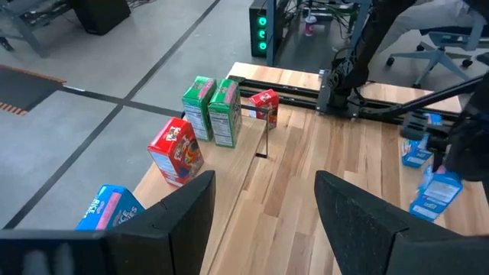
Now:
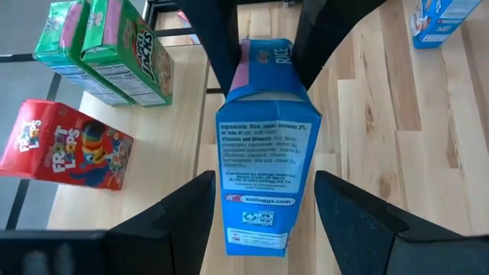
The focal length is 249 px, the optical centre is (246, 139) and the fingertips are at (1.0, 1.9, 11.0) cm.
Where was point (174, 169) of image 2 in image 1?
[227, 186]
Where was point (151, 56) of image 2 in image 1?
[236, 116]
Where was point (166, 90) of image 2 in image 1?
[235, 138]
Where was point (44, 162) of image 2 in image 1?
[173, 150]
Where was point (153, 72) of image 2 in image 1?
[235, 125]
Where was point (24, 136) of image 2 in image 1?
[170, 133]
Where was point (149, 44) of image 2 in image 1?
[237, 110]
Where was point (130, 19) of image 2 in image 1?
[235, 94]
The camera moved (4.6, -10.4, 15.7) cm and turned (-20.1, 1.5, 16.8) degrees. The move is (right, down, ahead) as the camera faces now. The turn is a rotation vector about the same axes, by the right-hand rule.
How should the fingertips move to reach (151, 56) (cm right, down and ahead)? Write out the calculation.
Same point in image 1: (236, 116)
Lens distortion: small
Corrected for the turn = (236, 116) rotated by (20.1, -1.5, -16.8) degrees = (208, 28)
Parallax in x = 208 - 151 = 57 px
Pixels from centre = 208 - 246 = -38 px
Depth = (focal length * move right - pixels from centre * move ahead) / parallax = (249 * 4.6 - (-38) * 15.7) / 57 = (1145.4 - (-596.6)) / 57 = 1742 / 57 = 30.6 cm
Right of the camera = (x - centre x) * depth / focal length = (151 - 246) * 30.6 / 249 = -11.7 cm
Down from the camera = (y - centre y) * depth / focal length = (56 - 139) * 30.6 / 249 = -10.2 cm
Offset = (right, down, depth) - fingertips = (-11.7, -10.2, 30.6) - (1.0, 1.9, 11.0) = (-12.7, -12.1, 19.6) cm
Between the fingers? no
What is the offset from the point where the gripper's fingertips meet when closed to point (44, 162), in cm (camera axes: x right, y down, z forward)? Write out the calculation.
Same point in image 1: (173, 150)
Lens distortion: small
Corrected for the turn = (173, 150) rotated by (20.1, -1.5, -16.8) degrees = (157, 84)
Parallax in x = 157 - 44 = 113 px
Pixels from centre = 157 - 246 = -89 px
Depth = (focal length * move right - pixels from centre * move ahead) / parallax = (249 * 4.6 - (-89) * 15.7) / 113 = (1145.4 - (-1397.3)) / 113 = 2542.7 / 113 = 22.5 cm
Right of the camera: about -18.5 cm
Down from the camera: about 2.1 cm
Offset = (right, down, depth) - fingertips = (-18.5, 2.1, 22.5) - (1.0, 1.9, 11.0) = (-19.5, 0.2, 11.5) cm
Between the fingers? no
